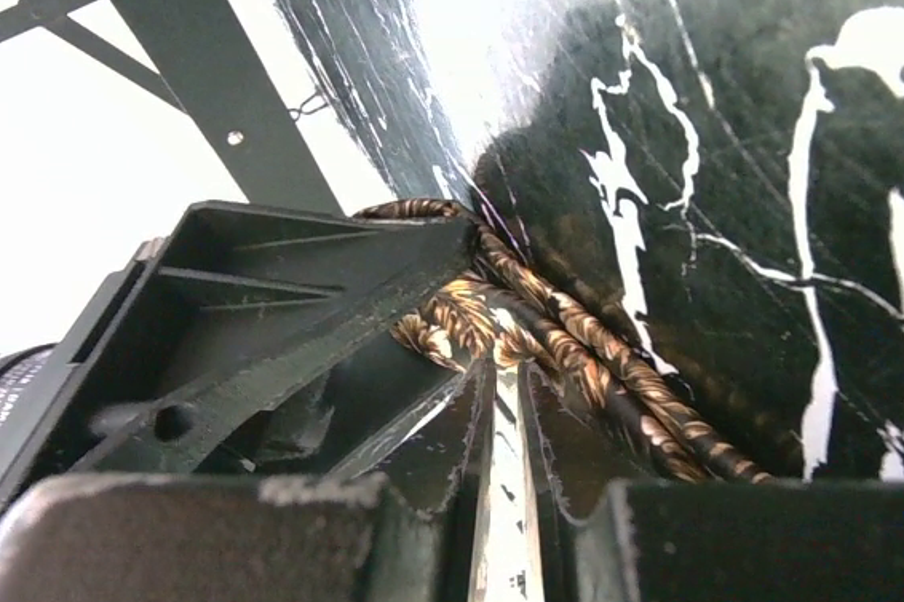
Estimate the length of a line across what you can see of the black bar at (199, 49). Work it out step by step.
Real span ≈ 5.0 cm
Endpoints: (162, 75), (240, 22)
Apparent span = √((240 − 162)² + (75 − 22)²) = 94 px
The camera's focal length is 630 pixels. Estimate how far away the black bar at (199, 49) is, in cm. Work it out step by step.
Depth = focal length × real span ÷ apparent span = 630 × 5.0 ÷ 94 = 33.5 cm
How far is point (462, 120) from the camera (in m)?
0.13
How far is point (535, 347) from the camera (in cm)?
13.3
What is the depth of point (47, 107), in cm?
32.0
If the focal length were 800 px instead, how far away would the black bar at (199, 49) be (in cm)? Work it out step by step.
Depth = focal length × real span ÷ apparent span = 800 × 5.0 ÷ 94 = 42.6 cm
